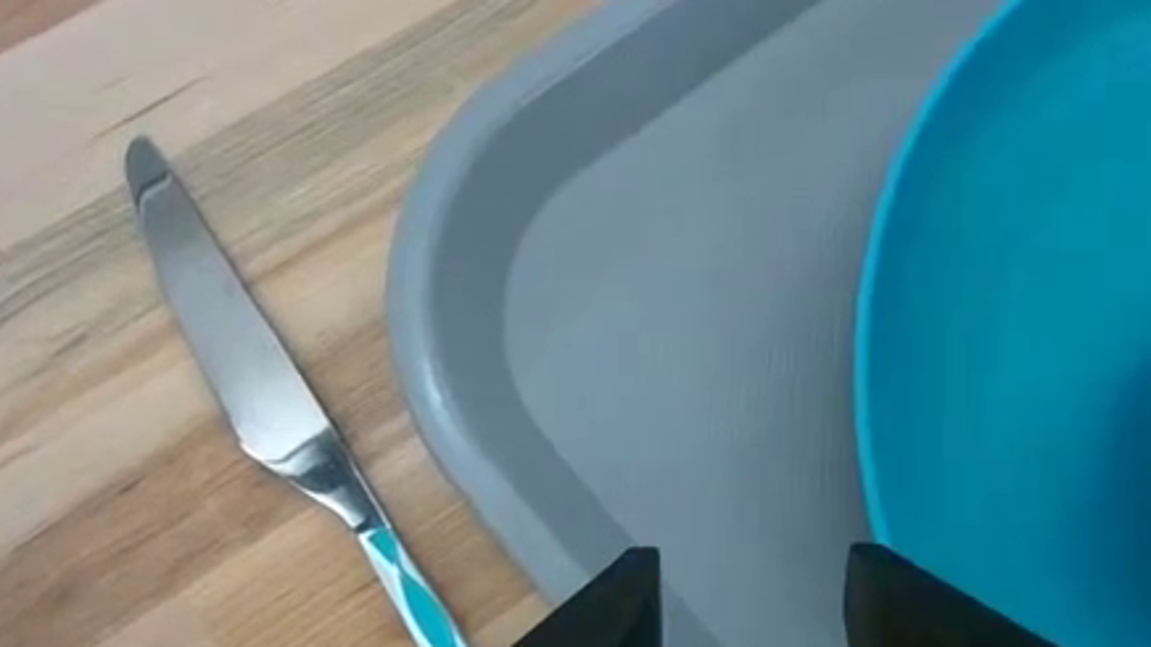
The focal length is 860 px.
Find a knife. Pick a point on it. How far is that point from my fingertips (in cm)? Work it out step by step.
Where the fingertips would meet: pixel (766, 585), depth ≈ 11.0 cm
Knife: pixel (291, 439), depth ≈ 19.1 cm
Forward = object depth − fingertip depth = 19.1 − 11.0 = 8.1 cm
Right of the fingertips ≈ -9.9 cm
Down from the fingertips ≈ -1.8 cm
Straight-line distance = √(forward² + right² + down²) = √(8.1² + (-9.9)² + (-1.8)²) = 12.9 cm
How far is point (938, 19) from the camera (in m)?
0.223
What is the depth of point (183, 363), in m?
0.194
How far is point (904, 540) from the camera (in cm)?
16.9
